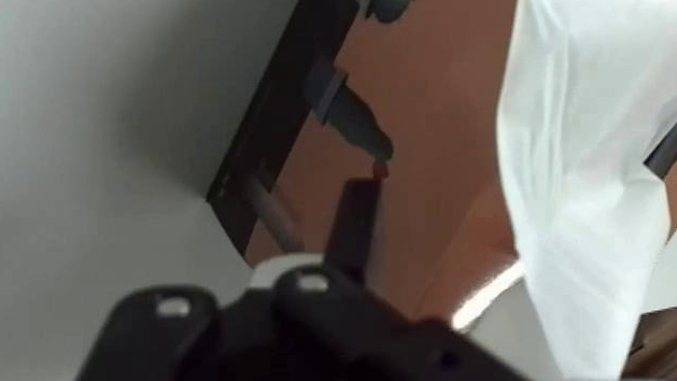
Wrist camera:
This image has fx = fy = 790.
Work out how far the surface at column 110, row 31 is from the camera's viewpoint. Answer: 269 mm.
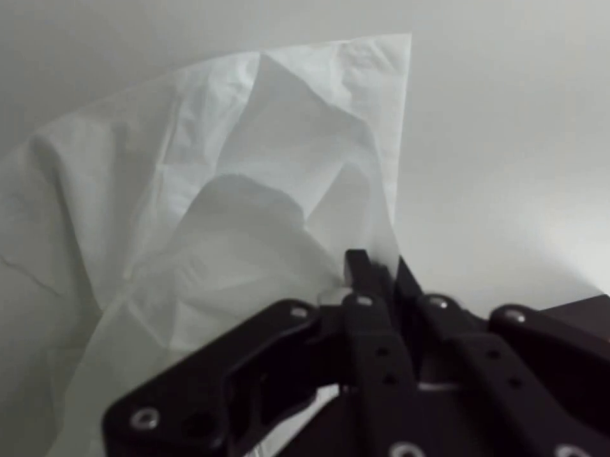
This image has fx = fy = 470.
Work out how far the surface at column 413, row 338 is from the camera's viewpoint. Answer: 133 mm.
